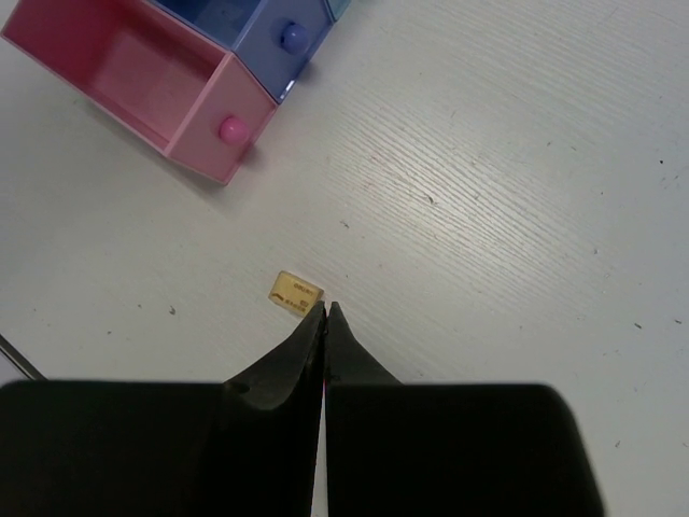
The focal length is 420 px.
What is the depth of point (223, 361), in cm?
31.6
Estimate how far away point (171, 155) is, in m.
0.254
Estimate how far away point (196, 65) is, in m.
0.329
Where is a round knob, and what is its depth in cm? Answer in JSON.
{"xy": [295, 37], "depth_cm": 27.5}
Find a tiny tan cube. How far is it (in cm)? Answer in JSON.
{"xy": [293, 293], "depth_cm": 29.5}
